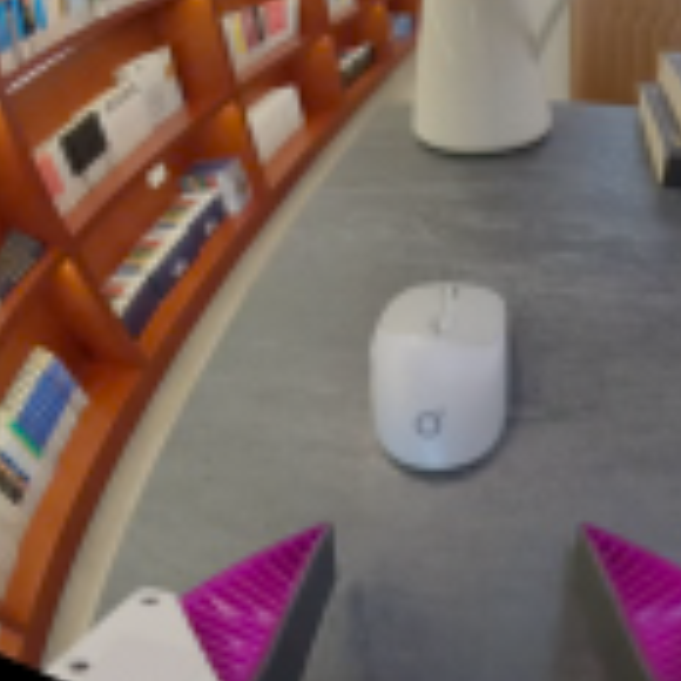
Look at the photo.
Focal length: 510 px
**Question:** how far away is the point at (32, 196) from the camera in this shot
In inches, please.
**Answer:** It's 39.0 in away.

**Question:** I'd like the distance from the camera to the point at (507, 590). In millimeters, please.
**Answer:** Close to 176 mm.

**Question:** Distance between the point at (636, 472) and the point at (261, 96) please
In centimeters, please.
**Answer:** Estimated: 236.3 cm.

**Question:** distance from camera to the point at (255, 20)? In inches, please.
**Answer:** 70.2 in, roughly.

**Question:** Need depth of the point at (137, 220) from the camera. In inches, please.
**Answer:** It's roughly 64.4 in from the lens.

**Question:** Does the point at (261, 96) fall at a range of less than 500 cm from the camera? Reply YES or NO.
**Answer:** YES

